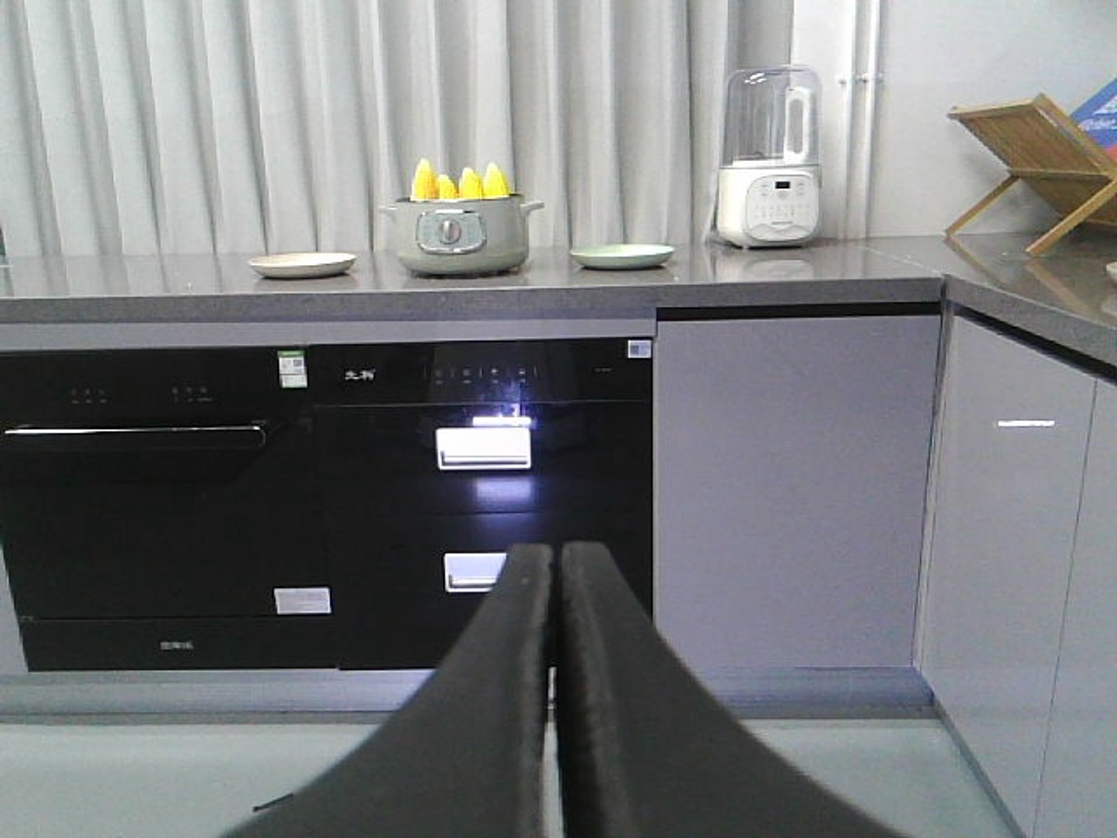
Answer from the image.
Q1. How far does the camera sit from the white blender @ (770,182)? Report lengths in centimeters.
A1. approx. 177.3 cm

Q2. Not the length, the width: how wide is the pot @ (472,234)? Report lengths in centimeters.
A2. approx. 12.5 cm

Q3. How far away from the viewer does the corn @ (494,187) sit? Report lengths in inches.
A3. approx. 64.3 in

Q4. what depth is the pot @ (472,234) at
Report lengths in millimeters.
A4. approx. 1496 mm

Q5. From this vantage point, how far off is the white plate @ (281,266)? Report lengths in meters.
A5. approx. 1.571 m

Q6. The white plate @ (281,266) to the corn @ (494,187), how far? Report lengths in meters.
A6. approx. 0.415 m

